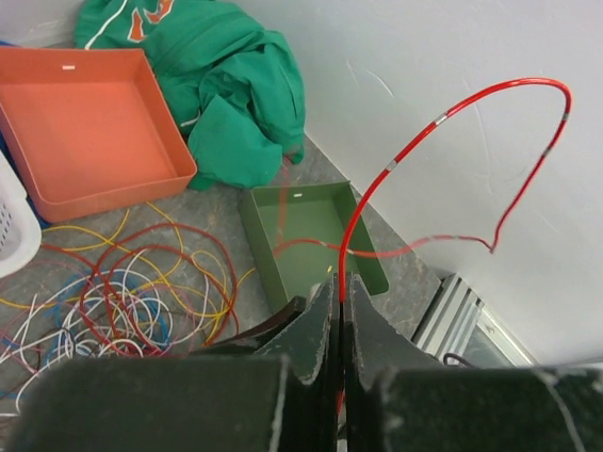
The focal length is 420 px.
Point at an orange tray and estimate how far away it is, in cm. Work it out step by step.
Location: (96, 142)
Edge pixels: (75, 50), (112, 208)
Apparent size = sqrt((112 - 75)^2 + (208 - 50)^2) = 162 px
True size ≈ 20.9 cm
Depth = focal length * true size / apparent size = 420 * 20.9 / 162 = 54.2 cm
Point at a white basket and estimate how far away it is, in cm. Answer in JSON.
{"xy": [19, 229], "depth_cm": 37.0}
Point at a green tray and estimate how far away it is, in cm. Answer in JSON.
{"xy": [318, 208], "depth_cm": 72.5}
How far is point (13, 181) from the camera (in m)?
0.378
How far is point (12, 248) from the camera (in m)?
0.372
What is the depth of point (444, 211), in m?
0.779
